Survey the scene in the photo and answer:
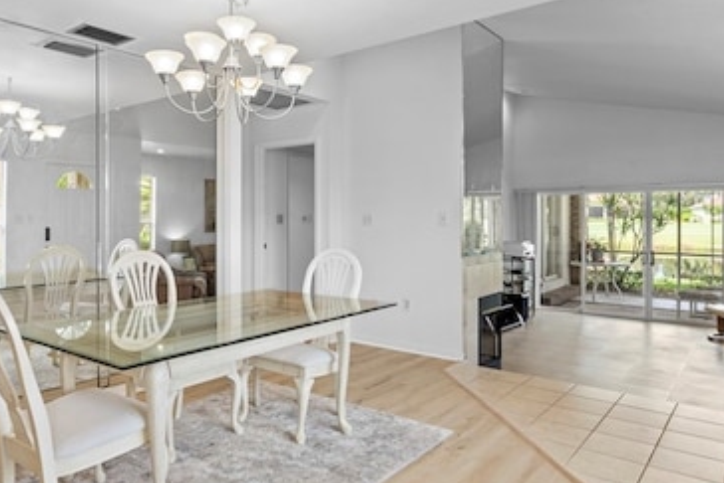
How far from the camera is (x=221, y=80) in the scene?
141 inches

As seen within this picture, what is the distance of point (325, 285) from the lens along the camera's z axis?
12.5 feet

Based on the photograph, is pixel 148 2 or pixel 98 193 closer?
pixel 148 2

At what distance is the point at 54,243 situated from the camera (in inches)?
134

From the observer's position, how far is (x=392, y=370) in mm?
4430

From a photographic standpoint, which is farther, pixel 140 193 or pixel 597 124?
pixel 597 124

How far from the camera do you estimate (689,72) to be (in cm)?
549

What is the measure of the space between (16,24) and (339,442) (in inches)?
124

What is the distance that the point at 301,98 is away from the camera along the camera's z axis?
529 centimetres

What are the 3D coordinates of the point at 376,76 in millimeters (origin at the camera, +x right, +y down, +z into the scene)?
(111, -1615, 5256)

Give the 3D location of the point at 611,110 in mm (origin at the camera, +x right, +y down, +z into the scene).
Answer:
(3521, -1897, 8178)

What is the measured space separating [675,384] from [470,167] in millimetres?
2619

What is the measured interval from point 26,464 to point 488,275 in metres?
4.22

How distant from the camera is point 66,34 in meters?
3.28

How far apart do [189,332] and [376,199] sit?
319 centimetres

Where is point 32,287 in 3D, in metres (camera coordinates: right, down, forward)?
(-2.16, 0.30, 3.24)

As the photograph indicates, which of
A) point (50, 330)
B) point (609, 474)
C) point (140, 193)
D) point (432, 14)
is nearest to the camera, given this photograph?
point (50, 330)

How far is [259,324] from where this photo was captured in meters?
2.56

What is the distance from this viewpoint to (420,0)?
120 inches

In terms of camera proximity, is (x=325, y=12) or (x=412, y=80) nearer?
(x=325, y=12)

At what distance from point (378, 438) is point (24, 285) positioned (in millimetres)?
2404

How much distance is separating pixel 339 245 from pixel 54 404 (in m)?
3.60

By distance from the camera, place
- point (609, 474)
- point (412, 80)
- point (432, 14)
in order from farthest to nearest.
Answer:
point (412, 80) > point (432, 14) > point (609, 474)
